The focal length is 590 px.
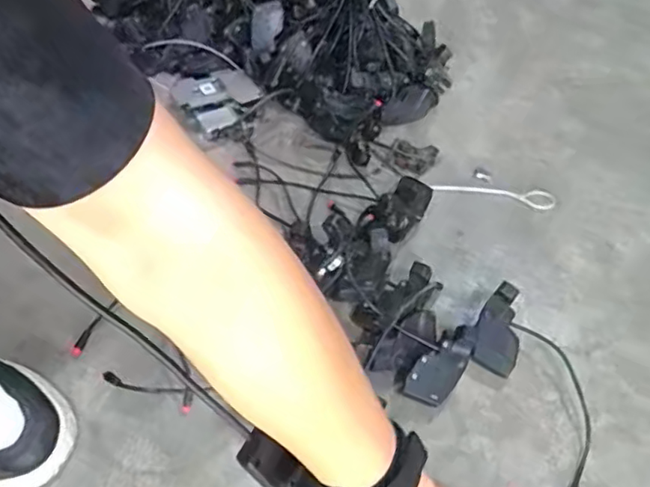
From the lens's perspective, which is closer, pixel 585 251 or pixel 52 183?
pixel 52 183

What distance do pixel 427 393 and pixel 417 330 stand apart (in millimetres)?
55

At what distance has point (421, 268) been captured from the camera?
53.1 centimetres

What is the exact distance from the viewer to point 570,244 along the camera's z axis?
614 millimetres

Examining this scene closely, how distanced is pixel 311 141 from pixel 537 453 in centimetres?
41.9

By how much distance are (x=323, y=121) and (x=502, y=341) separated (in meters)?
0.331

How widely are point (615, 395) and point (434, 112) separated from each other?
1.303 ft

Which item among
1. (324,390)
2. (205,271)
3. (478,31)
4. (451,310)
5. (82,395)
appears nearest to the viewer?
(205,271)

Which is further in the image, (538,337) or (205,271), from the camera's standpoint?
(538,337)

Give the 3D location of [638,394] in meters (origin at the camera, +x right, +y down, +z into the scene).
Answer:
(0.279, 0.135, 0.513)

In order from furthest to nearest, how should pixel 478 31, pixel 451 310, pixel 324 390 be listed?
pixel 478 31 > pixel 451 310 > pixel 324 390

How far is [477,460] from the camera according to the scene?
48.2 cm

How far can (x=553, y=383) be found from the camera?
516 millimetres

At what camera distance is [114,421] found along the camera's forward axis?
499mm

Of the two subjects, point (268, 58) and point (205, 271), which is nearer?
point (205, 271)

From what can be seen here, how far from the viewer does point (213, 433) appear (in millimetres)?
491

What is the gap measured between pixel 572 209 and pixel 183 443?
0.469m

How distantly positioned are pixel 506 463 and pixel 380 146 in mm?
373

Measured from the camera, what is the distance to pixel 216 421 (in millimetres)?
496

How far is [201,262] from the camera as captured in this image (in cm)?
24.6

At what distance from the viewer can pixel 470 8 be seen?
36.29 inches

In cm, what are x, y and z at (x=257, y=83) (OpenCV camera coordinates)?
(-8.2, -19.4, 71.5)

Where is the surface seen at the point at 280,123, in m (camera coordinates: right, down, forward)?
(-0.054, -0.147, 0.718)
